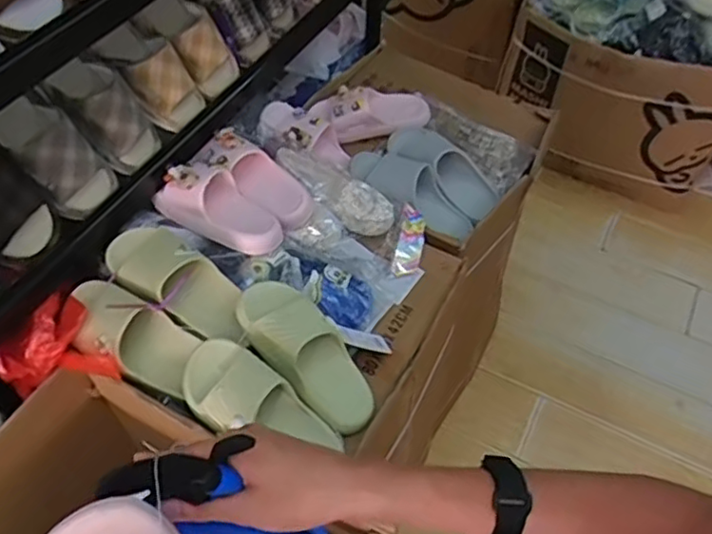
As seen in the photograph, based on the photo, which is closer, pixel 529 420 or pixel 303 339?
pixel 303 339

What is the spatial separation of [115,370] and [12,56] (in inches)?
14.72

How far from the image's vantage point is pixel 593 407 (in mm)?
1704

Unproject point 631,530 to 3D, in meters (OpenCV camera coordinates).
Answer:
(0.193, 0.185, 0.447)

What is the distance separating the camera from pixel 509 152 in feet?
4.092

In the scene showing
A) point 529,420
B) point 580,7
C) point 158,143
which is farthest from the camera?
point 580,7

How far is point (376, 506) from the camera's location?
0.442 metres

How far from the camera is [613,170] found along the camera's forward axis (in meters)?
2.099

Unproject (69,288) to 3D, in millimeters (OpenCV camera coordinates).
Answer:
(-395, 30, 905)

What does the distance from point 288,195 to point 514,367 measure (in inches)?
39.51

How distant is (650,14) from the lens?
1877mm

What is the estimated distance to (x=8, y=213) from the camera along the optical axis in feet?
2.609

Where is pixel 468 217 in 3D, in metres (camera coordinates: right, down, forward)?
(0.205, -0.091, 1.172)

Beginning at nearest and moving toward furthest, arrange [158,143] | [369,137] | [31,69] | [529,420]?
[31,69] → [158,143] → [369,137] → [529,420]

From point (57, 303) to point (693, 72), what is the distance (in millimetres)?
1671

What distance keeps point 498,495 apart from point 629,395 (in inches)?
55.87

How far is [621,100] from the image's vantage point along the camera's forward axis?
1842 mm

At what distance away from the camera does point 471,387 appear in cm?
175.3

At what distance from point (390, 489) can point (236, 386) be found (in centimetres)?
36.9

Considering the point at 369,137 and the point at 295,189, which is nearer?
the point at 295,189

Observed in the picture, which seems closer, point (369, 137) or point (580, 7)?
point (369, 137)

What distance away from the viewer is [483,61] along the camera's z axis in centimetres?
228.4

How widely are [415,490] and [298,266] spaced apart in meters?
0.557
